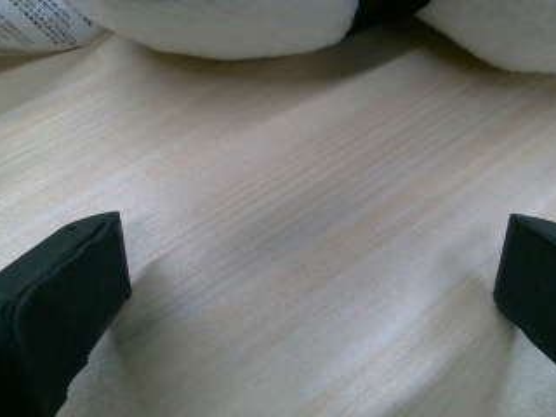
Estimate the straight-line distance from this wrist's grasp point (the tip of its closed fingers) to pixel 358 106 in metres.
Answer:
0.045

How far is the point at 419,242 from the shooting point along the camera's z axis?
0.103 metres

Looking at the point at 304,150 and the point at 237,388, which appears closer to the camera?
the point at 237,388

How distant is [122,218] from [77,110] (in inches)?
1.75

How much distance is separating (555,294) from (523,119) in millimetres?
74

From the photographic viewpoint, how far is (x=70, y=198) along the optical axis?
0.358ft

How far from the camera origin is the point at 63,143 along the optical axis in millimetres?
117

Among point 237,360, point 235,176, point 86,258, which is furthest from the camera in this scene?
point 235,176

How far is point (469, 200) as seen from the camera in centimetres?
10.9

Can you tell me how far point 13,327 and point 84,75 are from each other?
10.3 cm

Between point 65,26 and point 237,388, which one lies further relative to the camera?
point 65,26

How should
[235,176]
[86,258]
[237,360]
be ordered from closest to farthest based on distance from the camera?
[86,258]
[237,360]
[235,176]

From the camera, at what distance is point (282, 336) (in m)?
0.093

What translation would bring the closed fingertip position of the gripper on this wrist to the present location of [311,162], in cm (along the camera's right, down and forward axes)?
(0.1, -2.1, 0.1)

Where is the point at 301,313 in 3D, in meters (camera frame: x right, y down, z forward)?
(0.006, 0.026, 0.095)

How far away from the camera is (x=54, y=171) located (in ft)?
0.371

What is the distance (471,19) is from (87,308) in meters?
0.119

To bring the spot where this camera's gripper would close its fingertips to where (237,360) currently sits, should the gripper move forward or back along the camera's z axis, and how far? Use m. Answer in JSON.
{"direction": "back", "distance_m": 0.023}

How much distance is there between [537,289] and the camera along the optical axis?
73 millimetres

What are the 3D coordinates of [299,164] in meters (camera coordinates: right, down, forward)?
(0.007, -0.013, 0.114)

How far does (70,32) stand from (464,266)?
14.6 centimetres

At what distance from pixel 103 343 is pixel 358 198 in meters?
0.077

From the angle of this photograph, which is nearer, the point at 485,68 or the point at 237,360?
the point at 237,360

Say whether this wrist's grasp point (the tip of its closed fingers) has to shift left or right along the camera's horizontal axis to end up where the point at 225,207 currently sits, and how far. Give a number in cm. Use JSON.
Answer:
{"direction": "left", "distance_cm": 2.5}

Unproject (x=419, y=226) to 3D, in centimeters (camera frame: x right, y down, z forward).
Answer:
(3.9, 0.5, 10.5)

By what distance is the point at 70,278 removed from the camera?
0.214 ft

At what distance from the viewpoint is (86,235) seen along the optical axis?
0.072 meters
